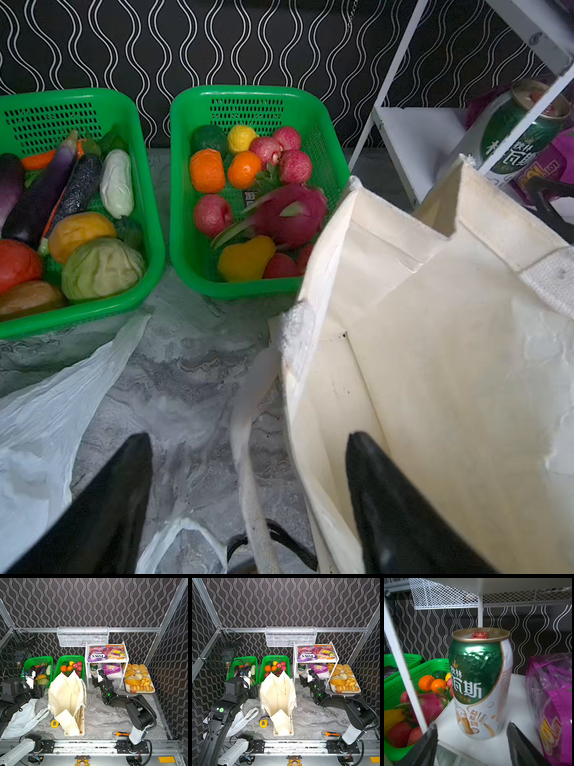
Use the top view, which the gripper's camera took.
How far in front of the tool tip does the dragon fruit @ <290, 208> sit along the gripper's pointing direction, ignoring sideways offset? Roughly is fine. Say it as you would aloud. Thirty-seven centimetres
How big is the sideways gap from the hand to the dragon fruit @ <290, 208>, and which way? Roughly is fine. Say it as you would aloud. Right by six centimetres
